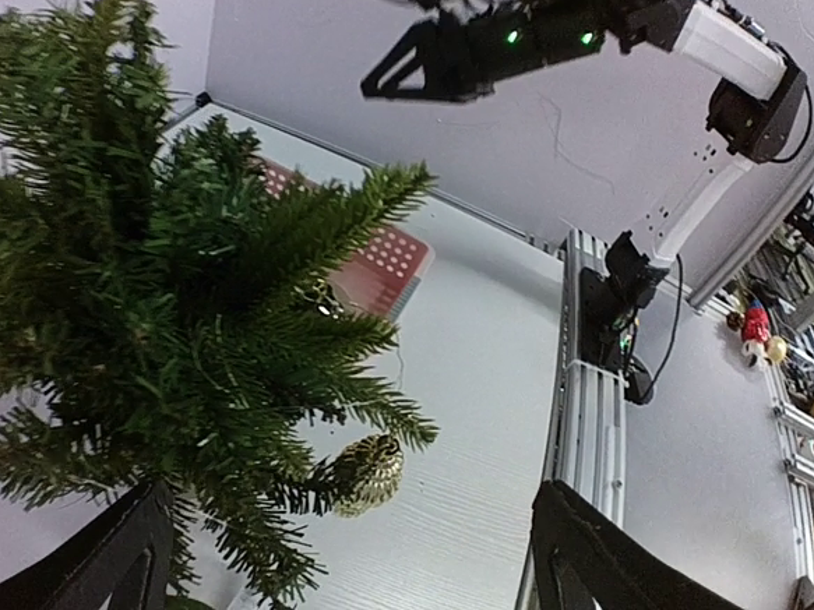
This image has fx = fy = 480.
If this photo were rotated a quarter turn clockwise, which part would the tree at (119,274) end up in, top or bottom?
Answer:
top
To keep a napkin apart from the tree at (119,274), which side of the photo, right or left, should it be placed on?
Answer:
right
